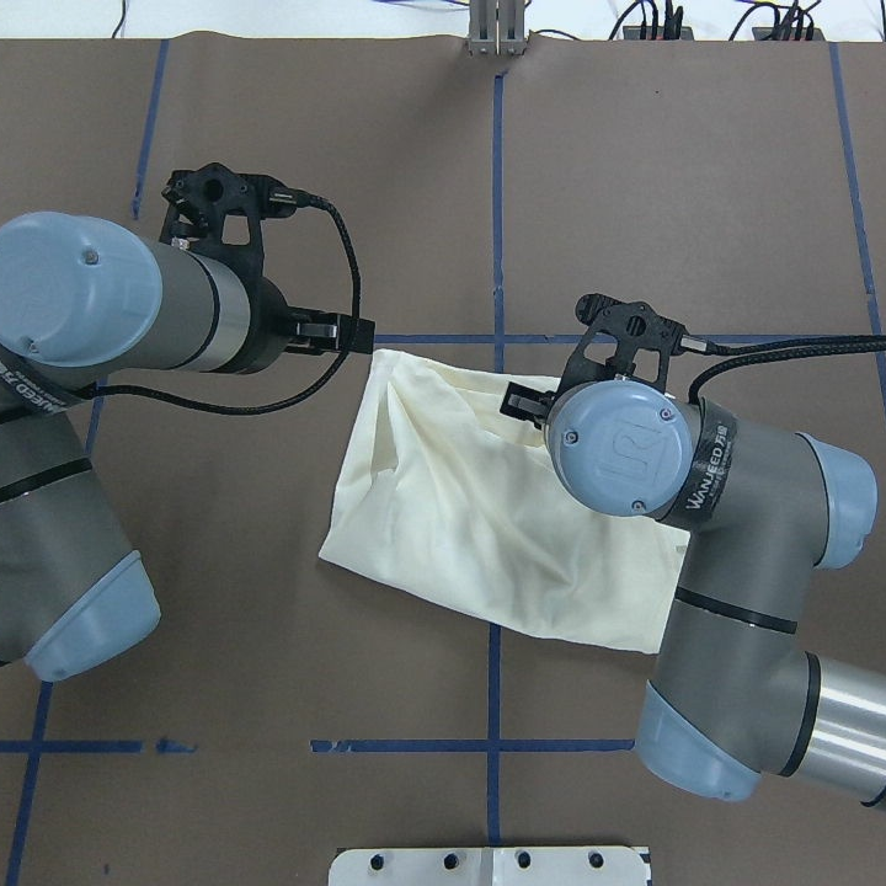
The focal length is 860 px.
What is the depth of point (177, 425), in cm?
86.0
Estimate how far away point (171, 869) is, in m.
0.717
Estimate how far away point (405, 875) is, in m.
0.708
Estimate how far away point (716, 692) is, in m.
0.498
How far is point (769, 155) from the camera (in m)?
0.984
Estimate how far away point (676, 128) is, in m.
0.995
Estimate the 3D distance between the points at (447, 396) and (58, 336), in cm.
42.4
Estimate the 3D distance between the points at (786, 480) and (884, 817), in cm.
41.2
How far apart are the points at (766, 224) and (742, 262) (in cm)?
5.7
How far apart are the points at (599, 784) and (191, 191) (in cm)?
57.3
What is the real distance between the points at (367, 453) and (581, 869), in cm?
41.4
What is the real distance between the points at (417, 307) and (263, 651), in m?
0.379
